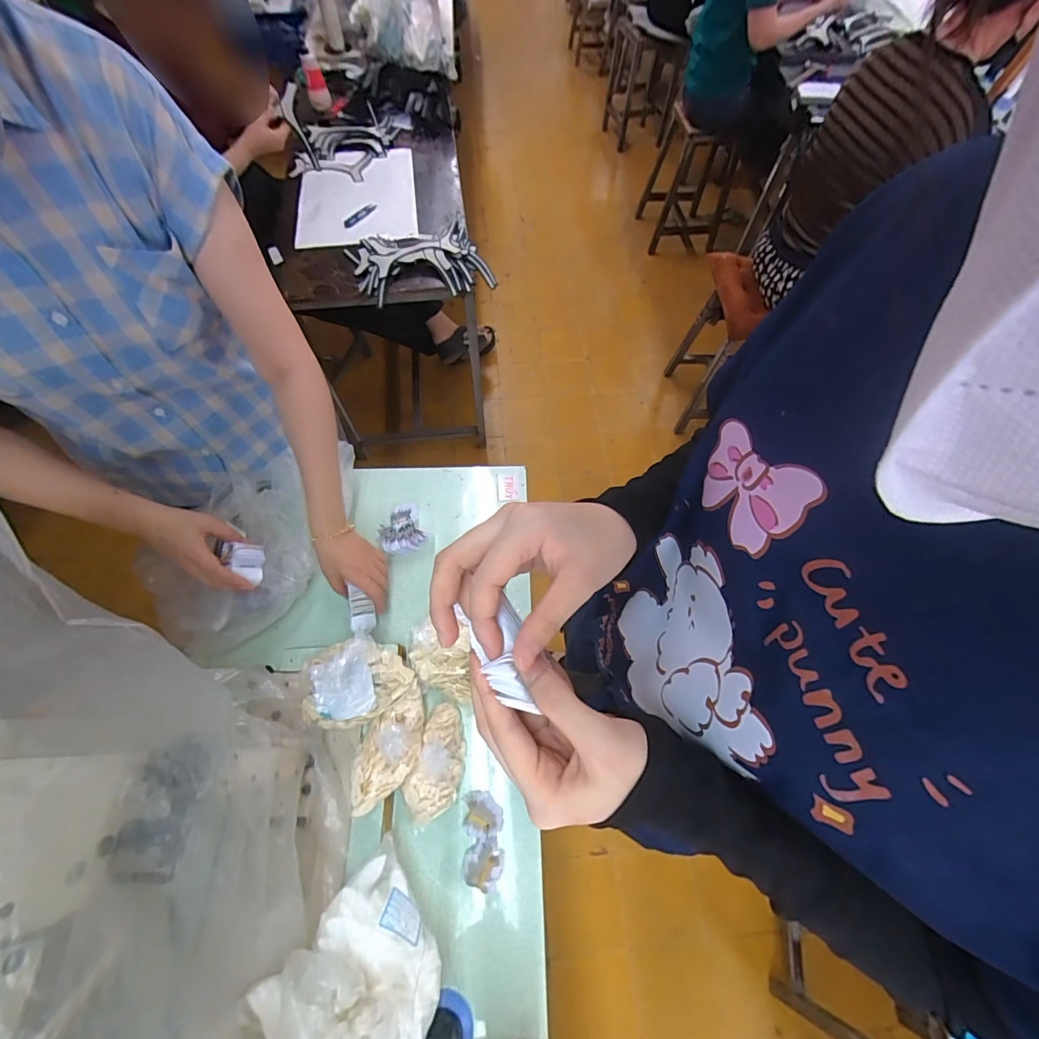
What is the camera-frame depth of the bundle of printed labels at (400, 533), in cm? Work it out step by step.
Edges: (378, 537), (428, 537)
Actual span parallel to the image plane ≈ 8.6 cm
Apparent span = 428 − 378 = 50 px
Focal length ≈ 440 px
Distance = focal length × actual span ÷ apparent span = 440 × 8.6 ÷ 50 = 75.7 cm
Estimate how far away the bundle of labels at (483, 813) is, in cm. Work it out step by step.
Edges: (483, 791), (483, 836)
Actual span parallel to the image plane ≈ 6.0 cm
Apparent span = 836 − 791 = 45 px
Distance = focal length × actual span ÷ apparent span = 440 × 6.0 ÷ 45 = 58.7 cm
